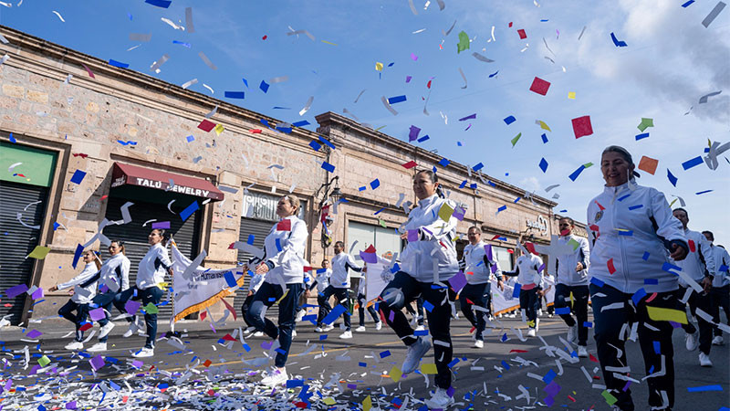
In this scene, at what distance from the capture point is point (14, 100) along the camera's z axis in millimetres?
9578

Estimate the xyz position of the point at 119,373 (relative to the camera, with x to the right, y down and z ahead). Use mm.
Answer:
(-2615, 1781, 4445)

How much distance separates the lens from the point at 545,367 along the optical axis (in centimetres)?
486

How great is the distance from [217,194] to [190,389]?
9027 mm

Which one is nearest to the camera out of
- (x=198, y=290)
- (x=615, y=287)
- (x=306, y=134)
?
(x=615, y=287)

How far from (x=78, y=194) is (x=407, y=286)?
1012 centimetres

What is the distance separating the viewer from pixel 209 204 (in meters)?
12.8

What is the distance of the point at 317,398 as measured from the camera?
344cm

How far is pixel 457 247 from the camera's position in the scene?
2280 cm

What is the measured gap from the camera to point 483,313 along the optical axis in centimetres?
708

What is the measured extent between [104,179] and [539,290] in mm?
11061

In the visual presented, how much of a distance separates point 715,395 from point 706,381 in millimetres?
725

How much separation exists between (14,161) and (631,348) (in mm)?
12994

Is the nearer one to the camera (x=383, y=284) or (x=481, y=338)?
(x=481, y=338)

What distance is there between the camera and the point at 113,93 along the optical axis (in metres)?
11.1

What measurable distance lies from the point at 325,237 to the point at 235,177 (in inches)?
160

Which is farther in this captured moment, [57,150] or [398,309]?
[57,150]

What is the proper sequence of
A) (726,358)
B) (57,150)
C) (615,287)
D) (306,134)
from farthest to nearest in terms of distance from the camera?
(306,134), (57,150), (726,358), (615,287)

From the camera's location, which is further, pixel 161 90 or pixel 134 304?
pixel 161 90

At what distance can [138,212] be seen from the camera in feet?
37.8

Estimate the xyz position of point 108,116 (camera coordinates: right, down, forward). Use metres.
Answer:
(-6.72, -2.33, 10.93)

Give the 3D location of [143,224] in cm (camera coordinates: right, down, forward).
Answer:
(-610, 52, 1152)

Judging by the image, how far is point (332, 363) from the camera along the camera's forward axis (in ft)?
17.1
